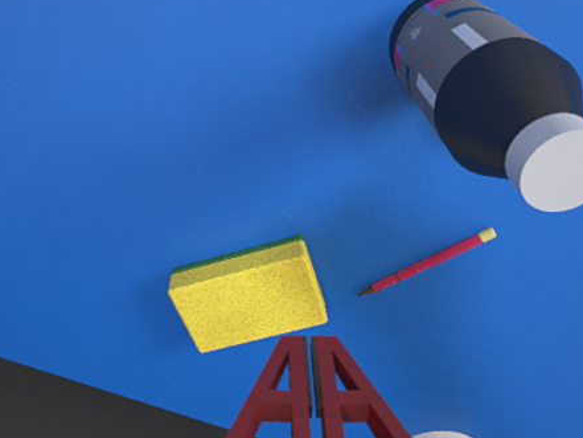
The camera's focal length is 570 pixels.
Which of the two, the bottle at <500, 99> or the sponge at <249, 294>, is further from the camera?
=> the sponge
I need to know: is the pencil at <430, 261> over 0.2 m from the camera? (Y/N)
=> Y
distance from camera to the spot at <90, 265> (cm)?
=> 37.9 cm
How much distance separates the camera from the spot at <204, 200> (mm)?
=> 358 mm
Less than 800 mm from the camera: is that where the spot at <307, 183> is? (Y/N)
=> Y
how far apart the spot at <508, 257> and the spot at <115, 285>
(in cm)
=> 27.4 cm
